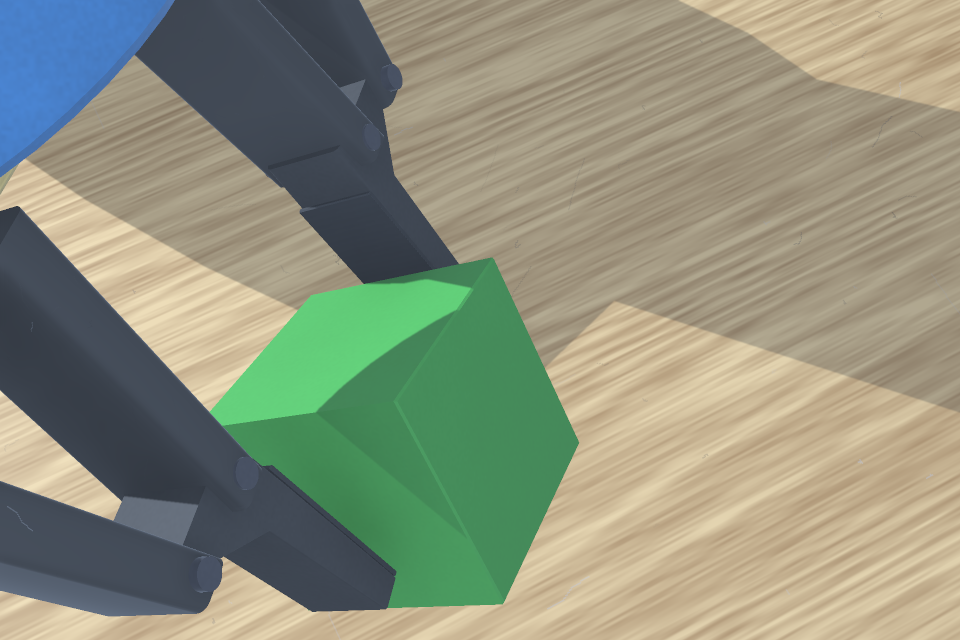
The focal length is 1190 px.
<question>If I'm looking through this camera, how far away is the spot at pixel <428, 310>? Give it in m. Tell me briefly.</question>
<answer>Close to 0.200 m.</answer>
<question>If I'm looking through this camera, how far away is the block at <414, 426>? Give it in m. Tell me briefly.</question>
<answer>Close to 0.180 m.</answer>
<question>If I'm looking through this camera, how far away is the spot at pixel <933, 320>? Give it in m. Tell me briefly.</question>
<answer>Close to 0.322 m.</answer>
<question>If I'm looking through this camera, how far away is the spot at pixel <255, 426>? Give it in m. Tell me briefly.</question>
<answer>Close to 0.192 m.</answer>
<question>If I'm looking through this camera, how far away is the spot at pixel <568, 71>? Give it in m. Tell me briefly.</question>
<answer>Close to 0.362 m.</answer>
<question>If I'm looking through this camera, how far away is the spot at pixel <546, 318>? Give it in m. Tell me briefly.</question>
<answer>Close to 0.324 m.</answer>
